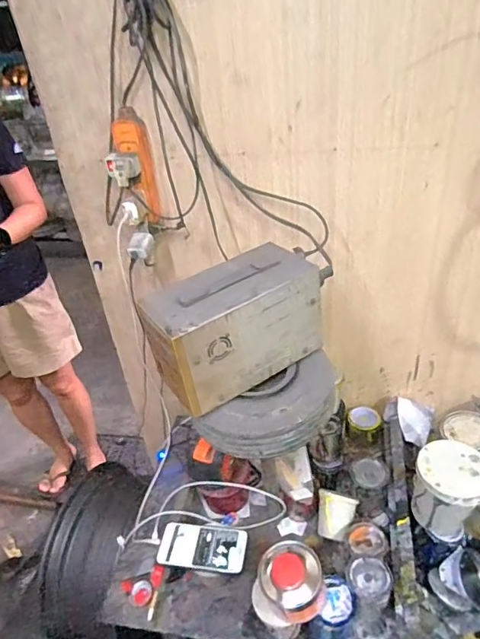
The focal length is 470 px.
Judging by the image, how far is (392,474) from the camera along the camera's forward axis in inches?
38.47

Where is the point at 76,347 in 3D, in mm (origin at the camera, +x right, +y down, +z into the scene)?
(-500, 85, 1449)

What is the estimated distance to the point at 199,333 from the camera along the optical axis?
62.9cm

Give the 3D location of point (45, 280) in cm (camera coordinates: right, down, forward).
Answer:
(-55.6, -11.2, 135.4)

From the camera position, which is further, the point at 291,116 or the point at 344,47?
the point at 291,116

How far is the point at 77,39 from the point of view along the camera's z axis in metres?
0.80

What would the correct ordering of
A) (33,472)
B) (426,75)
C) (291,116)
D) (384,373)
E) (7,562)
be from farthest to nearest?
(33,472) → (7,562) → (384,373) → (291,116) → (426,75)

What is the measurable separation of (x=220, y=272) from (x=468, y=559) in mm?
697

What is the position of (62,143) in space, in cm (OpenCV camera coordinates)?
(-33.5, -33.3, 89.6)

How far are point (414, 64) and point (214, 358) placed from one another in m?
0.54

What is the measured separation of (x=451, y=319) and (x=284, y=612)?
61.5 centimetres

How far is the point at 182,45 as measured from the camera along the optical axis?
77.1 centimetres

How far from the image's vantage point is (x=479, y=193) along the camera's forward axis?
2.640ft

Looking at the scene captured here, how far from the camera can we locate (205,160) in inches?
34.31

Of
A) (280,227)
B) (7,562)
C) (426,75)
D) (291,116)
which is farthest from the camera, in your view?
(7,562)

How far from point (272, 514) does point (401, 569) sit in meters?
0.28

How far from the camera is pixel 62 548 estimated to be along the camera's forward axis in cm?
115.7

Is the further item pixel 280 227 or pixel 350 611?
pixel 280 227

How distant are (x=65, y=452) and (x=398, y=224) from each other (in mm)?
1493

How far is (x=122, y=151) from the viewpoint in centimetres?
85.5

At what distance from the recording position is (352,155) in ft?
2.68

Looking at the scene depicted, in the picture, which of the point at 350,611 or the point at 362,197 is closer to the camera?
the point at 350,611

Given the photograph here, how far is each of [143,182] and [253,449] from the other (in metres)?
0.52
